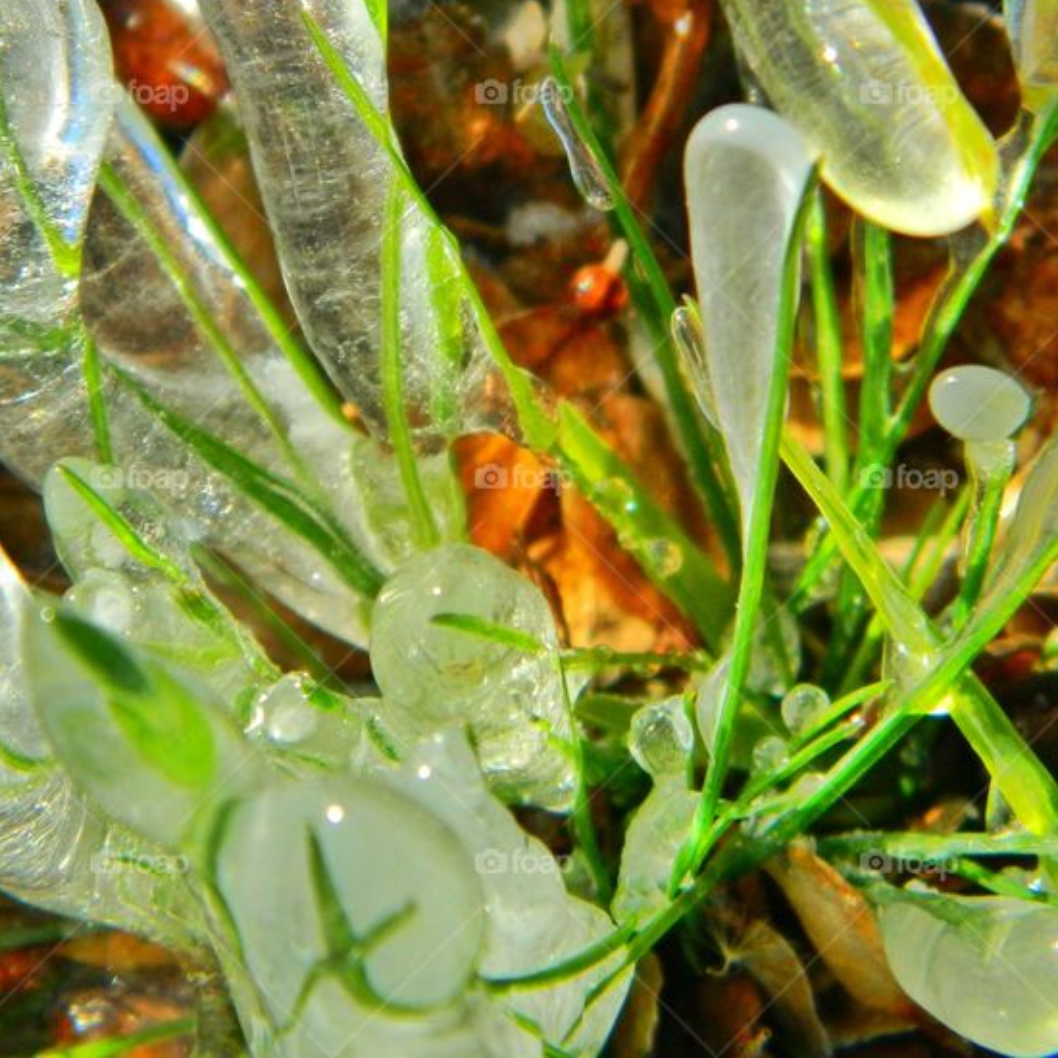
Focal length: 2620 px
### I'm wondering how far the transparent ice sheath seen at 295,0 is from the small ice bead seen at 360,885.
It's about 7.8 centimetres.

### The small ice bead seen at 360,885 width?
Approximately 1.7 centimetres.

### What is the true length of the ice bulb on grass tip seen at 743,264, not its size in pixels?
I'd put the ice bulb on grass tip seen at 743,264 at 2.6 centimetres.

### closer one? the small ice bead seen at 360,885 / the transparent ice sheath seen at 295,0
Pretty sure it's the small ice bead.

